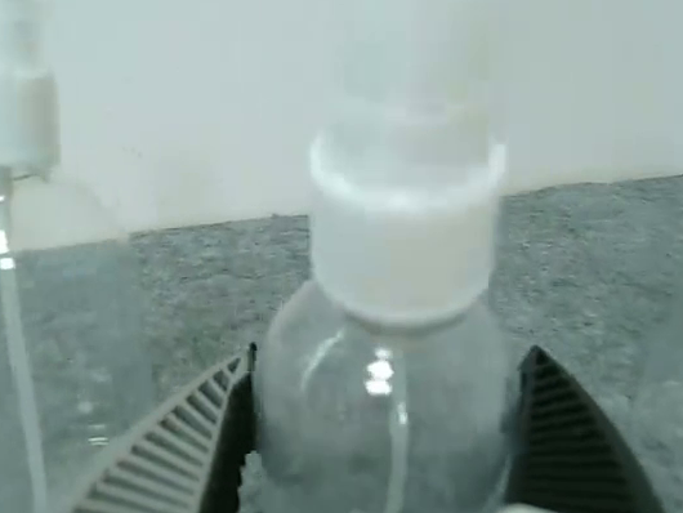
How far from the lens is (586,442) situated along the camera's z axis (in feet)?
0.288

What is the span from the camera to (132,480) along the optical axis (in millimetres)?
85

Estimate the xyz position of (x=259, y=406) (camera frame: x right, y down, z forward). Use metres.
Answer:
(-0.015, 0.027, 0.103)

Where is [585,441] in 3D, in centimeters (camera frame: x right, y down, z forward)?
(3.6, 2.7, 8.8)

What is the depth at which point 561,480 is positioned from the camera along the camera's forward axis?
8.2 cm

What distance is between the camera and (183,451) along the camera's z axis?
0.089 meters

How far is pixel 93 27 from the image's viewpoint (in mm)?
220

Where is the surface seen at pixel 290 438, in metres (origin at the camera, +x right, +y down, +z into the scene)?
(-0.008, 0.030, 0.097)

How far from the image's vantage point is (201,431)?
9.3 centimetres

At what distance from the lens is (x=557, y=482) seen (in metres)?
0.081

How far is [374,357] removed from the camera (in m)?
0.086

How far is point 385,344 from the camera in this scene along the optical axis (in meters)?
0.085

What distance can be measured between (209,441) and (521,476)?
0.153ft
